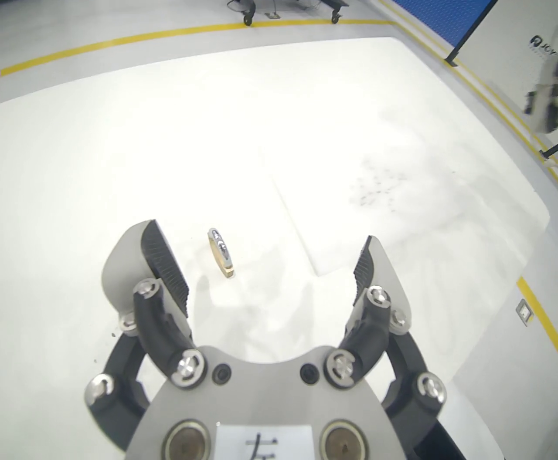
Point column 427, row 245 is how far from the camera, in cm?
=> 29.0 centimetres
How far is it from point column 276, row 162 over to the small brass padlock near column 221, row 253, in cm?
=> 16.6 centimetres
the depth at the small brass padlock near column 221, row 253, in cm?
=> 17.2 centimetres
I'd like the distance from the camera to point column 214, row 147. Use cm.
=> 27.3 centimetres
From where this photo was taken, how far away is point column 276, row 162, in cm?
=> 28.5 centimetres
Distance from camera: which is greater, point column 396, row 290 or point column 303, row 114?
=> point column 303, row 114
What's the camera depth reading for point column 427, row 205, in cm?
=> 31.6 centimetres
How far is point column 303, row 114 from point column 396, row 290, in cm?
=> 32.0 centimetres
